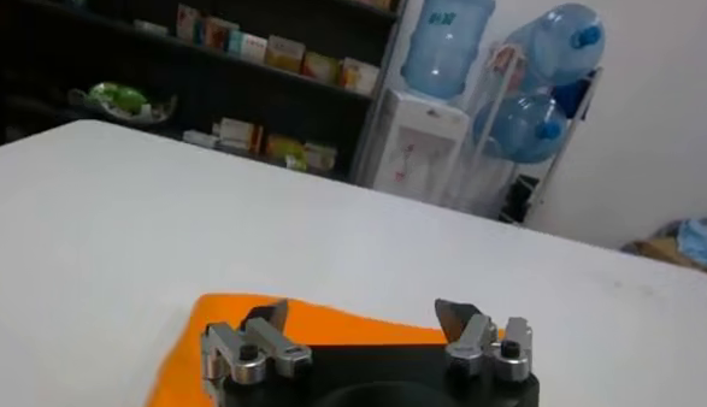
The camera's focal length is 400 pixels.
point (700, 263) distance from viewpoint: 191.3 cm
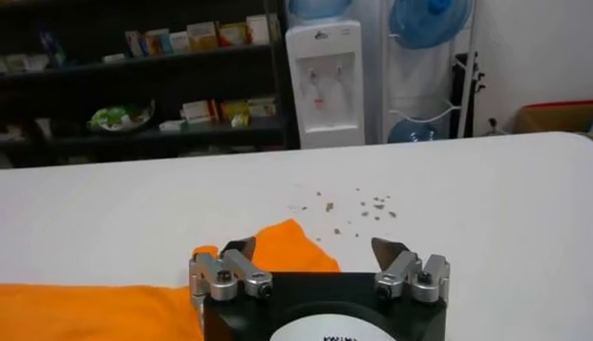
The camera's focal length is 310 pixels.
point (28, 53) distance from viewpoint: 170.5 cm
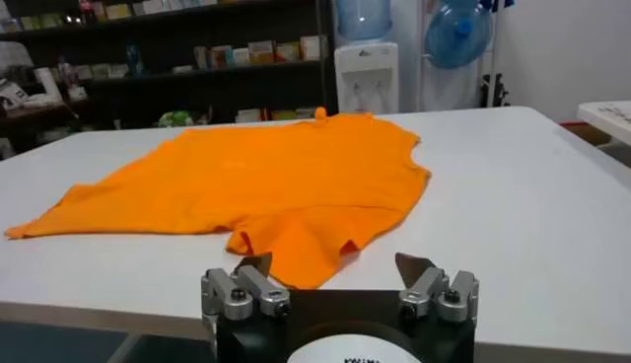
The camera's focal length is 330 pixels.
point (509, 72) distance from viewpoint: 172.6 cm
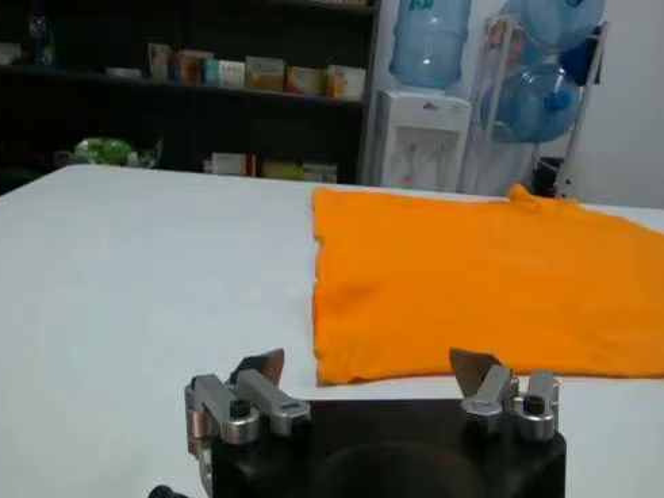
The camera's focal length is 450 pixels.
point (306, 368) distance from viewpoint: 32.1 cm
